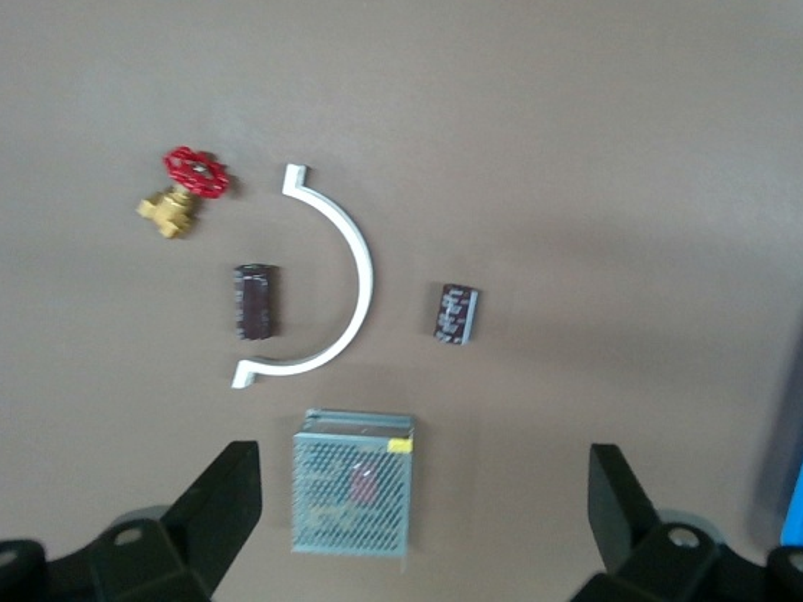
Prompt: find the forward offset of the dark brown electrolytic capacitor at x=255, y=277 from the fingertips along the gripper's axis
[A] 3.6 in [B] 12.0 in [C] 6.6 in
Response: B

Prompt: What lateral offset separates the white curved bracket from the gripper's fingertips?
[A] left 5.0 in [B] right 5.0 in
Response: A

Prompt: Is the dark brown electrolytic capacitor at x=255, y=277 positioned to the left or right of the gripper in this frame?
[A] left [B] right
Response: A

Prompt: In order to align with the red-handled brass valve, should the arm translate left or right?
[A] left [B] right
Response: A

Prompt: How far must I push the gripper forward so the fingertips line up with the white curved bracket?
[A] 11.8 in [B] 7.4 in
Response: A

